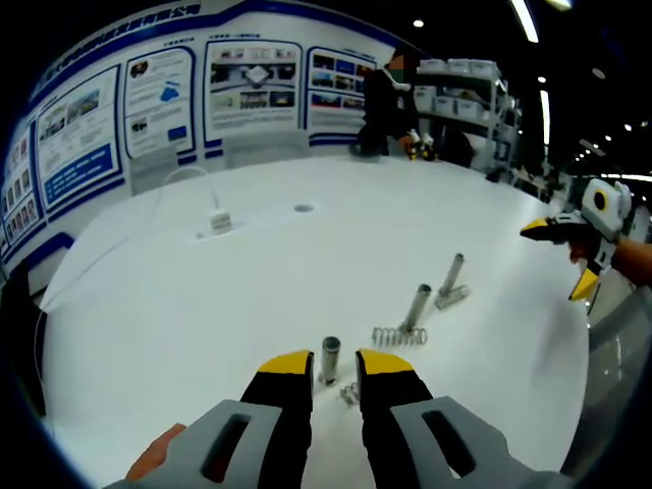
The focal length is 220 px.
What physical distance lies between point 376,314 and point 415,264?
0.378 feet

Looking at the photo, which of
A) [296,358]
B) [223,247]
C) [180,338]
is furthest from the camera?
[223,247]

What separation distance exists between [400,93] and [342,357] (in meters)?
1.706

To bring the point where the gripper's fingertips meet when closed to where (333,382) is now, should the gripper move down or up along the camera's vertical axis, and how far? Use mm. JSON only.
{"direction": "down", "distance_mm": 49}

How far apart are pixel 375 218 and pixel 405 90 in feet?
4.719

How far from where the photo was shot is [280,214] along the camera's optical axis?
41.2 centimetres

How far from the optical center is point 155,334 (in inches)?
6.38

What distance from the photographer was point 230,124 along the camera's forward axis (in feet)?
5.122

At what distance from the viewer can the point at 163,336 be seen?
16.3 centimetres

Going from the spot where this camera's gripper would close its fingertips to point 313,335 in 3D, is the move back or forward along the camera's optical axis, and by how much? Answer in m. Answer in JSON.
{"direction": "forward", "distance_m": 0.076}

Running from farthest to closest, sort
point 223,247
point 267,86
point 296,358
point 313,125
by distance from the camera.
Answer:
point 313,125 > point 267,86 > point 223,247 > point 296,358

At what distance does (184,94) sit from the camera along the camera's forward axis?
1.149m

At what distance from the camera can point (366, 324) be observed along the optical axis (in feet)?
0.669

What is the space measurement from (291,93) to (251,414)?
231.5 centimetres

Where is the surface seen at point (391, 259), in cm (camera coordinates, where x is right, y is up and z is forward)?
(8.7, -1.3, 30.0)

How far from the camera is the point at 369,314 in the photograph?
0.708 ft

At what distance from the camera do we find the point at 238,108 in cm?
151.6

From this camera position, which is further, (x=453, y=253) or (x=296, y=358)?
(x=453, y=253)

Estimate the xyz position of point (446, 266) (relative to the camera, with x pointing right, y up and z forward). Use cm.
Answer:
(17.4, -2.5, 29.0)

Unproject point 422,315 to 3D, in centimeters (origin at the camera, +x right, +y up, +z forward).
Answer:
(10.0, -7.1, 21.3)

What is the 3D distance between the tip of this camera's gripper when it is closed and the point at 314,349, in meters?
0.072

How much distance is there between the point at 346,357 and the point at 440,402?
0.131 metres

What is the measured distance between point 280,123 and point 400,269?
81.76 inches

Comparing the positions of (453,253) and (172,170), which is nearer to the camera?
(453,253)

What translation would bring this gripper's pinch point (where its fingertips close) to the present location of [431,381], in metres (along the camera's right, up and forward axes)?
(0.084, -0.056, 0.032)

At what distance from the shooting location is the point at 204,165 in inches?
63.79

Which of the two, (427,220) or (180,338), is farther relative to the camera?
(427,220)
